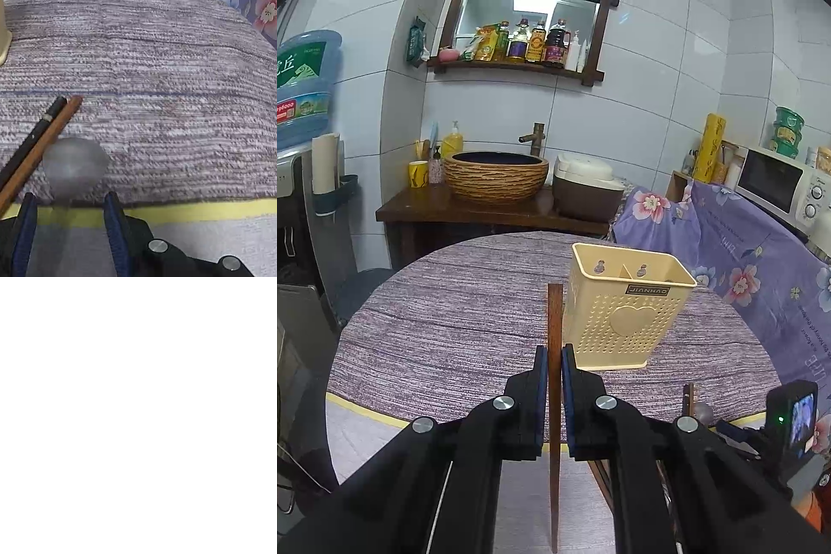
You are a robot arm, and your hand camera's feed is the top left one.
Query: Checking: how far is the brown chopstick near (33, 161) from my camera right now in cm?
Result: Roughly 12.7 centimetres.
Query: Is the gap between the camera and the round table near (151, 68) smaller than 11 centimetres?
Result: No.
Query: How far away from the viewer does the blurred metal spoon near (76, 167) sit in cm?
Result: Roughly 13.3 centimetres.
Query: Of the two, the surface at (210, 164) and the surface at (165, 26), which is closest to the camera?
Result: The surface at (210, 164).
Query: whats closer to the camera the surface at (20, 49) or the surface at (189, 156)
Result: The surface at (189, 156).
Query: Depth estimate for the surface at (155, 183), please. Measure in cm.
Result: Roughly 13.9 centimetres.
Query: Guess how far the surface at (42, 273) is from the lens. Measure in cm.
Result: Roughly 9.9 centimetres.
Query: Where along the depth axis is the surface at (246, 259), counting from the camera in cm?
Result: Roughly 12.0 centimetres.
